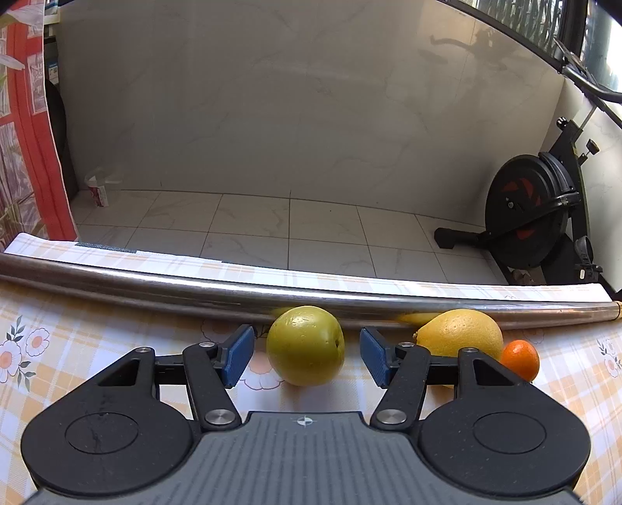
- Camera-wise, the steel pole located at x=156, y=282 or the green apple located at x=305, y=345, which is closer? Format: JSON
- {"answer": "green apple"}
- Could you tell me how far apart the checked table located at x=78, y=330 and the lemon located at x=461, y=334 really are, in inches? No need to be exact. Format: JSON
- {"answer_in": 10}
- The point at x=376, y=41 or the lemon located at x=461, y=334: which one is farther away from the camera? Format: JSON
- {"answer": "point at x=376, y=41"}
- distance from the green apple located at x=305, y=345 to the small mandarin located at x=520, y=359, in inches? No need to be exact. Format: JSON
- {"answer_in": 7}
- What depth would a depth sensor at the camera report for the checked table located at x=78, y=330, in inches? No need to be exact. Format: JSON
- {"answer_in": 6}
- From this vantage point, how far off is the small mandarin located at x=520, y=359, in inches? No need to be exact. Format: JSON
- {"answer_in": 7}
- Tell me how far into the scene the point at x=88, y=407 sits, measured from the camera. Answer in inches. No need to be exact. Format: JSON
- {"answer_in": 2}
